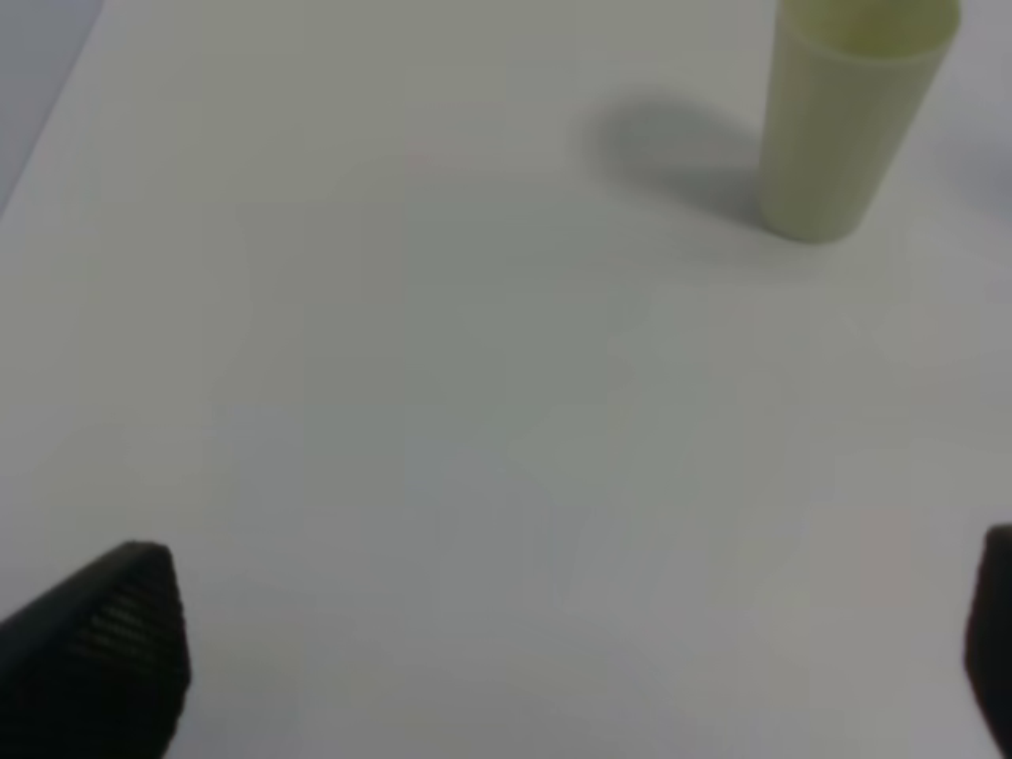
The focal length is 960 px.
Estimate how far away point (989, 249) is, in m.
0.458
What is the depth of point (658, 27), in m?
0.574
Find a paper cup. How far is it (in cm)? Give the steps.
Position in the image: (856, 62)
Opposite edges: (767, 107), (910, 124)
Size in the image = sqrt((910 - 767)^2 + (124 - 107)^2) = 144 px
Physical size ≈ 5.8 cm
Distance = focal length * physical size / size in the image = 960 * 5.8 / 144 = 38.7 cm
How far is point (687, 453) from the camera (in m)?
0.392
